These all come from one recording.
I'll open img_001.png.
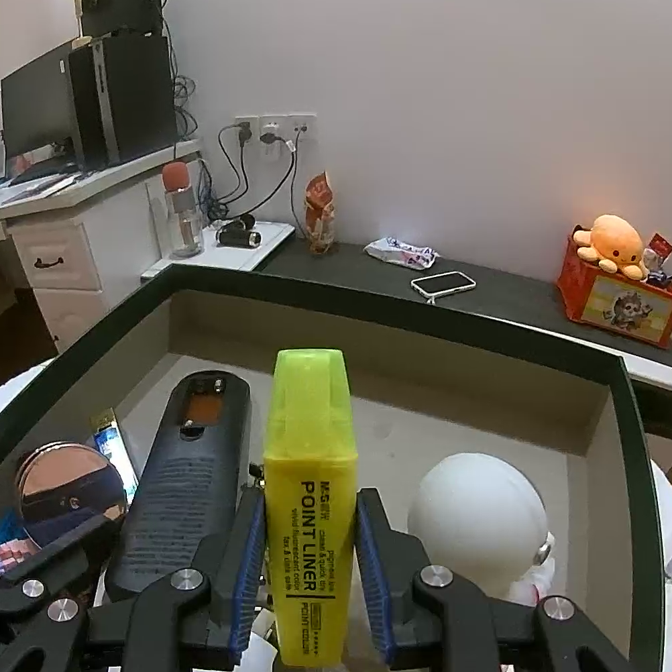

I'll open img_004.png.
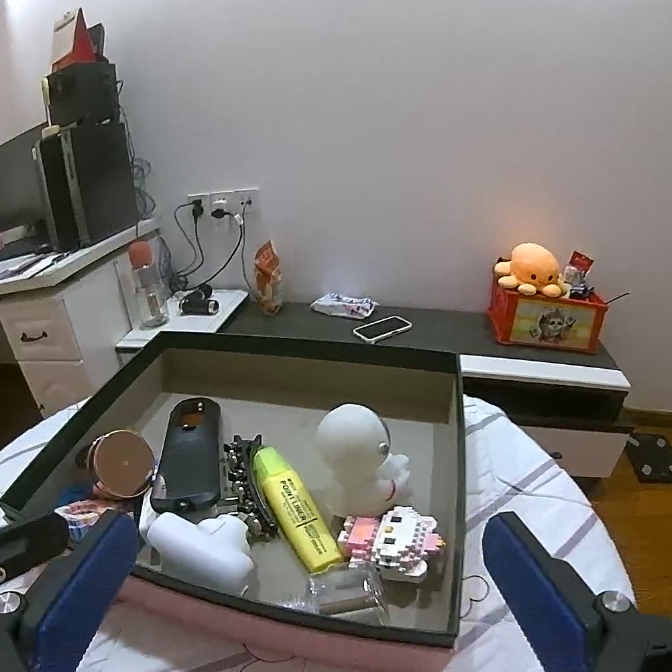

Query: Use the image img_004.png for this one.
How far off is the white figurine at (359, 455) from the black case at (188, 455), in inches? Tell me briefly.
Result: ~4.7 inches
